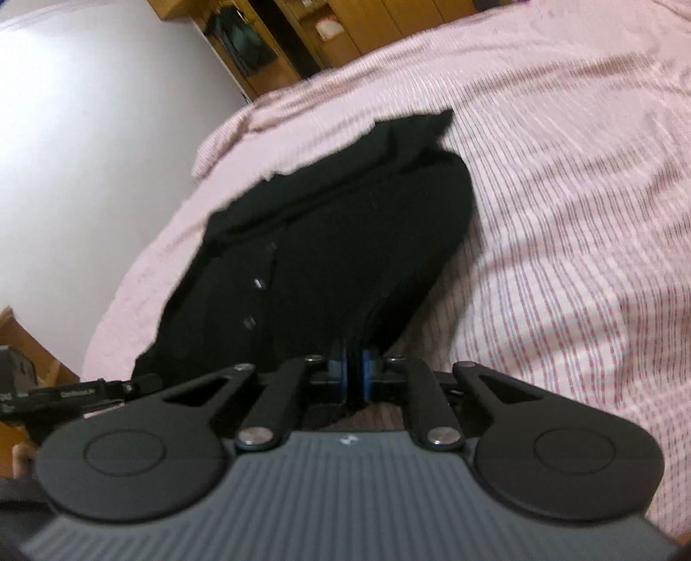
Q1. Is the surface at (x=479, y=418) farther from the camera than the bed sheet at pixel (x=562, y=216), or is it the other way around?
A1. The bed sheet at pixel (x=562, y=216).

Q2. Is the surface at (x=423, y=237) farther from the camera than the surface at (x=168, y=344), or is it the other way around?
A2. The surface at (x=168, y=344).

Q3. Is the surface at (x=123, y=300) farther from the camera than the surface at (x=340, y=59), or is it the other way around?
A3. The surface at (x=340, y=59).

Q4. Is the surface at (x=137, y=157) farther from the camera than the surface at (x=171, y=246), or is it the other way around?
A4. The surface at (x=137, y=157).

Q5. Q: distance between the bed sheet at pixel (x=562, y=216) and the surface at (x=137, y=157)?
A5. Approximately 249.4 centimeters.

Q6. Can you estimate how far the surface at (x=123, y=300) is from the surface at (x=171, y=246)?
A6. Approximately 19.9 centimeters.

